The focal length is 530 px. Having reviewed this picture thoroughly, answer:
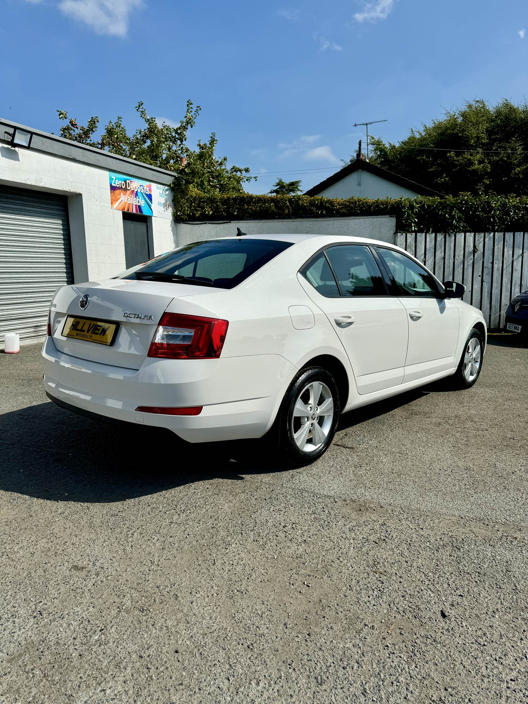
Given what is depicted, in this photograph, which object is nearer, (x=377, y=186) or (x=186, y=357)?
(x=186, y=357)

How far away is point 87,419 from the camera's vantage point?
187 inches

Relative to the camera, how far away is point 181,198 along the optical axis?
42.1ft

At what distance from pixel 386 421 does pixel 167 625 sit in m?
3.13

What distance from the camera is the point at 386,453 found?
4.03 meters

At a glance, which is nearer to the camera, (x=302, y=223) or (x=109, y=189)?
(x=109, y=189)

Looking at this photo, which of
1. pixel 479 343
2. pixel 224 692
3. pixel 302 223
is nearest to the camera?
pixel 224 692

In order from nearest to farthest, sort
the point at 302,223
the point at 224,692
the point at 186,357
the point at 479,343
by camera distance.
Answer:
the point at 224,692 < the point at 186,357 < the point at 479,343 < the point at 302,223

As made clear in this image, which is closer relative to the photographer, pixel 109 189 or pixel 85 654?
pixel 85 654

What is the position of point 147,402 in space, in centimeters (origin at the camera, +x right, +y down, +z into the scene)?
(-65, 28, 295)

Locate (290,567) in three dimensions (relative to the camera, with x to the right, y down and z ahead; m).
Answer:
(0.13, 1.03, 2.51)

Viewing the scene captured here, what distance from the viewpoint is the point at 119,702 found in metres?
1.74

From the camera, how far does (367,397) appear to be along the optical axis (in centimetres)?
416

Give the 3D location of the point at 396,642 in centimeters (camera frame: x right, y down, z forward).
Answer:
(51, 111, 202)

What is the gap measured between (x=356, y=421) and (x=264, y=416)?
1796 mm

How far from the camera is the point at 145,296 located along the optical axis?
3.04m

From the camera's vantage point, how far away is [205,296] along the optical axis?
3043mm

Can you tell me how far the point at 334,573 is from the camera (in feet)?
8.07

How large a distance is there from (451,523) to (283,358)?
1352 mm

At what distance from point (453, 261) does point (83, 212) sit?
7.52 metres

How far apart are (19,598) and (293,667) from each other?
1.21 m

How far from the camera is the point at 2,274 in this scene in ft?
28.8

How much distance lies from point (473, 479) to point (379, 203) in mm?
9233
